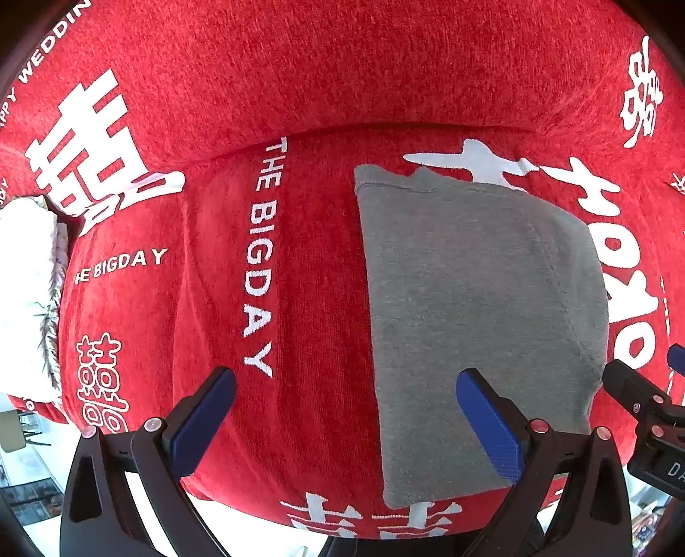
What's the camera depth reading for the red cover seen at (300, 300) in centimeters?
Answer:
23.7 cm
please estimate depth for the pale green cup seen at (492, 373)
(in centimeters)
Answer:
no pale green cup in this image
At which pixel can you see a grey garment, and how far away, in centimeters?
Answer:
(475, 309), 16.7 cm
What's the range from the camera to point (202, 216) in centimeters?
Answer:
30.6 cm
